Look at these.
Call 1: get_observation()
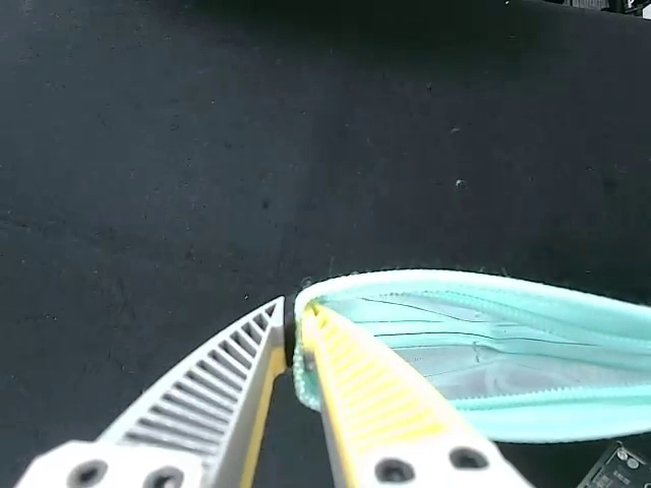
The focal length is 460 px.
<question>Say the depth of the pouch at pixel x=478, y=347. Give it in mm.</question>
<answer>155 mm</answer>
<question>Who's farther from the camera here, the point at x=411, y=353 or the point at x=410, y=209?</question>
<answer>the point at x=410, y=209</answer>
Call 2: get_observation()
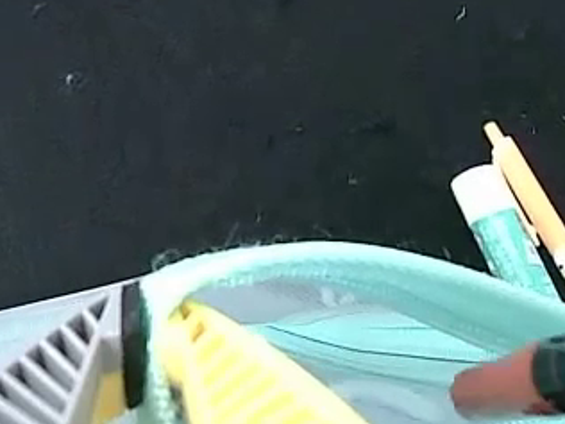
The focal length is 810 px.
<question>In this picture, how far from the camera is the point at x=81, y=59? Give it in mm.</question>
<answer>346 mm</answer>
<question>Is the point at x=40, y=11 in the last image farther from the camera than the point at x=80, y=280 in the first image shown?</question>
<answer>yes</answer>
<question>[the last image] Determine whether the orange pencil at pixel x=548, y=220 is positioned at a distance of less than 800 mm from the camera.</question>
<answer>yes</answer>
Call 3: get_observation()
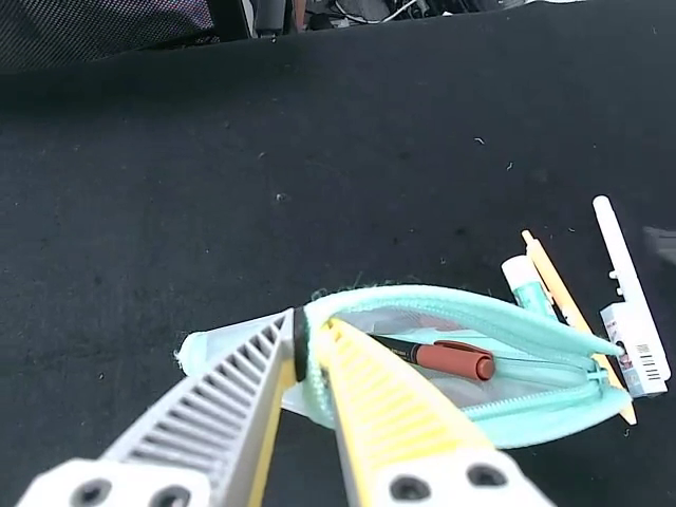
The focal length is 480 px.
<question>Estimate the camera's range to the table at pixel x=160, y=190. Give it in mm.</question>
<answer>359 mm</answer>
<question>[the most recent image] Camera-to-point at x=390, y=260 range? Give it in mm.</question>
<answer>338 mm</answer>
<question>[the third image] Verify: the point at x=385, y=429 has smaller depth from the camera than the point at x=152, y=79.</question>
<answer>yes</answer>
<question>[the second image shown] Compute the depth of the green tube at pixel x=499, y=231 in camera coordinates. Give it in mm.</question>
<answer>339 mm</answer>
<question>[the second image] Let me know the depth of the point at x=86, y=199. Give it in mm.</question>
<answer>325 mm</answer>
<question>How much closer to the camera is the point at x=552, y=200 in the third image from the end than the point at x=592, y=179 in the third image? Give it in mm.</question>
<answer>56 mm</answer>
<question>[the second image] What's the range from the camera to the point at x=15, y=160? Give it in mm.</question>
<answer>327 mm</answer>
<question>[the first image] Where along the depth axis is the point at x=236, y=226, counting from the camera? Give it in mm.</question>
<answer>309 mm</answer>
